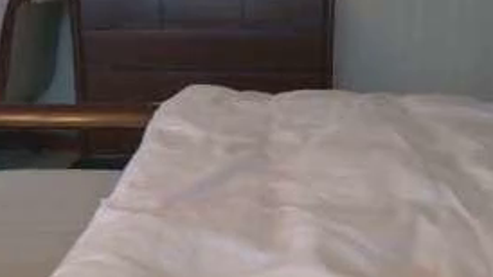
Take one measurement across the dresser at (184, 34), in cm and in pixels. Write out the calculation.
True size: about 114.6 cm
Edge pixels: (74, 42), (333, 25)
Size in pixels = sqrt((333 - 74)^2 + (42 - 25)^2) = 260 px
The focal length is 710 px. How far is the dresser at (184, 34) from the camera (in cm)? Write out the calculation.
Depth = focal length * true size / size in pixels = 710 * 114.6 / 260 = 312.9 cm
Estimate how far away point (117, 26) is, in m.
3.122
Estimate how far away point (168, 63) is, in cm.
318.0
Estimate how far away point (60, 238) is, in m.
1.274
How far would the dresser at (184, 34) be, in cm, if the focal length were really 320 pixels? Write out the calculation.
Depth = focal length * true size / size in pixels = 320 * 114.6 / 260 = 141.0 cm
